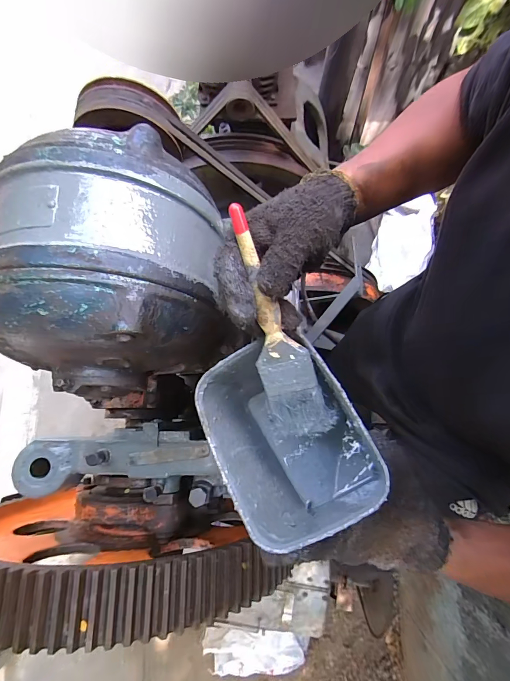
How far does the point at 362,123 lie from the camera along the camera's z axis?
2012 millimetres

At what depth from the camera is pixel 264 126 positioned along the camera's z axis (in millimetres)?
1064

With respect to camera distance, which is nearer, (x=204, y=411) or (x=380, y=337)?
(x=204, y=411)

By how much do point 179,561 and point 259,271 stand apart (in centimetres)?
49.8

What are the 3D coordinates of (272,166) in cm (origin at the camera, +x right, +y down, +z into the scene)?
(6.1, -58.9, 113.2)

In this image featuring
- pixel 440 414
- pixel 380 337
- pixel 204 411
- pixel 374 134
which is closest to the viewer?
pixel 204 411

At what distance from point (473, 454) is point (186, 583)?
0.478 meters

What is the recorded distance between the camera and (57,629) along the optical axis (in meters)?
0.480

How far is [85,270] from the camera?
0.298 metres

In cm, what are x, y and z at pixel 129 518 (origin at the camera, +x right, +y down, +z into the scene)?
(-26.4, 37.5, 71.0)

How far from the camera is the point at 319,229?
0.257 meters

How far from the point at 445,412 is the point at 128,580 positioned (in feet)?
1.761

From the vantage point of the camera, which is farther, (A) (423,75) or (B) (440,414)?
(A) (423,75)

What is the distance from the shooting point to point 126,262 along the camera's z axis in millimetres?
311

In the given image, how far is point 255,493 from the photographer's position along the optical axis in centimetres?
29.3

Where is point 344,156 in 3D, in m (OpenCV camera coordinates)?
(0.592, -1.211, 2.201)

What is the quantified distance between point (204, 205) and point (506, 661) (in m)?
1.901

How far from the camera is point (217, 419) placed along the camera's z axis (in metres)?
0.319

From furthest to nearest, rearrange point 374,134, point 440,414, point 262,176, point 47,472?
point 374,134 > point 262,176 > point 47,472 > point 440,414

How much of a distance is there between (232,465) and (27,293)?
0.763 ft

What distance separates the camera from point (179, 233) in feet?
1.186

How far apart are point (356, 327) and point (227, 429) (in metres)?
0.507

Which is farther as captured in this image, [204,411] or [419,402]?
[419,402]
